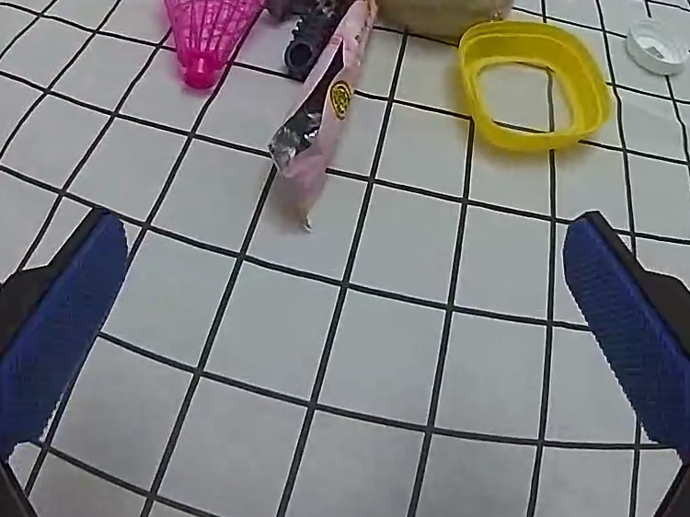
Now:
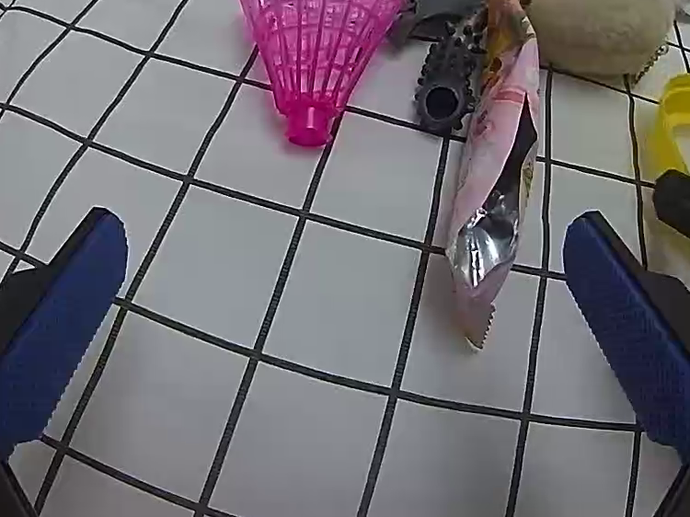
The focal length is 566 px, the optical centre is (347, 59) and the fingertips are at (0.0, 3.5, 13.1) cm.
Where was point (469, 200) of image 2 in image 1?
[292, 111]
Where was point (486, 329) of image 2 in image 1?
[307, 214]
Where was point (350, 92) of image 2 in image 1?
[235, 51]
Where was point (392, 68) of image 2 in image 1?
[272, 34]
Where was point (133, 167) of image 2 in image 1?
[76, 107]
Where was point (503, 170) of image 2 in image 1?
[317, 90]
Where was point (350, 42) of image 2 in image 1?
[229, 13]
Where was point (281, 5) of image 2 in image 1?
out of view
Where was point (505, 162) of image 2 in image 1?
[319, 85]
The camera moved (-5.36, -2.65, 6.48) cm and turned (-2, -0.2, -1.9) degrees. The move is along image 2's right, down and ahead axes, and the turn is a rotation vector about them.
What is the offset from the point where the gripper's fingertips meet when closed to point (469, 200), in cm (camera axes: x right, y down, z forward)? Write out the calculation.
Match in image 1: (292, 111)
Lens distortion: small
Without the rotation = (292, 111) rotated by (2, 0.2, 1.9) degrees = (293, 89)
Parallax in x = 293 − 469 = -176 px
Pixels from centre = 293 − 347 = -54 px
Depth = (focal length × move right − pixels from centre × move ahead) ÷ parallax = (566 × (-5.36) − (-54) × 6.48) ÷ (-176) = (-3033.76 − (-349.92)) ÷ (-176) = -2683.84 ÷ (-176) = 15.2 cm
Right of the camera ≈ 3.4 cm
Down from the camera ≈ 3.9 cm
From the fingertips = (right, down, depth) − fingertips = (3.4, 3.9, 15.2) − (0.0, 3.5, 13.1) = (3.4, 0.4, 2.1) cm
Would closing now pinch that exact spot? no
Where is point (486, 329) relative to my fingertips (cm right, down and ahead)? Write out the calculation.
Match in image 1: (307, 214)
Lens distortion: too large to triangulate
Estimated depth ≈ 14.1 cm
Right of the camera ≈ 3.8 cm
Down from the camera ≈ 7.5 cm
From the fingertips = (right, down, depth) − fingertips = (3.8, 7.5, 14.1) − (0.0, 3.5, 13.1) = (3.8, 4.0, 1.0) cm
Would closing now pinch that exact spot? no
